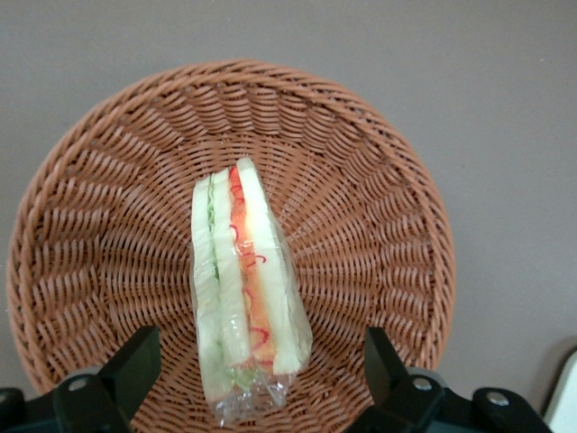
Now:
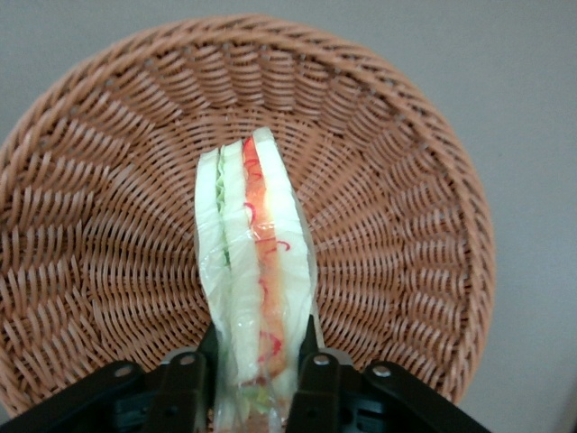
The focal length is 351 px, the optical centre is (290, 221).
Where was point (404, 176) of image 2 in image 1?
[376, 188]
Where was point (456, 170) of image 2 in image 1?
[417, 183]
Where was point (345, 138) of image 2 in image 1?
[325, 156]
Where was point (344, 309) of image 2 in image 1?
[329, 305]
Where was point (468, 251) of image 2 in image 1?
[431, 251]
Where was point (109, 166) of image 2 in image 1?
[122, 187]
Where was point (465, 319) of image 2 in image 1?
[431, 310]
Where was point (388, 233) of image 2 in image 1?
[365, 237]
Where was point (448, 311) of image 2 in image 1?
[418, 304]
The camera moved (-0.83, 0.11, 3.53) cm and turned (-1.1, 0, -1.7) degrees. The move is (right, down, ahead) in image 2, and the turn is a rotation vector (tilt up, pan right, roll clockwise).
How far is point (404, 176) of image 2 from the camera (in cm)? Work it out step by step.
Same point in image 1: (376, 188)
Lens distortion: small
Corrected for the turn = (376, 188) rotated by (1.1, 0, 1.7) degrees = (377, 184)
Shift in x = 377 - 404 = -27 px
Pixels from centre = 377 - 290 = 87 px
Depth = (focal length * move right - pixels from centre * move ahead) / shift = (351 * (-0.83) - 87 * 3.53) / (-27) = (-291.33 - 307.11) / (-27) = -598.44 / (-27) = 22.2 cm
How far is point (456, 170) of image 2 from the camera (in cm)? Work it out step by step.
Same point in image 1: (417, 183)
Lens distortion: small
Corrected for the turn = (417, 183) rotated by (1.1, 0, 1.7) degrees = (418, 180)
Shift in x = 418 - 456 = -38 px
Pixels from centre = 418 - 290 = 128 px
Depth = (focal length * move right - pixels from centre * move ahead) / shift = (351 * (-0.83) - 128 * 3.53) / (-38) = (-291.33 - 451.84) / (-38) = -743.17 / (-38) = 19.6 cm
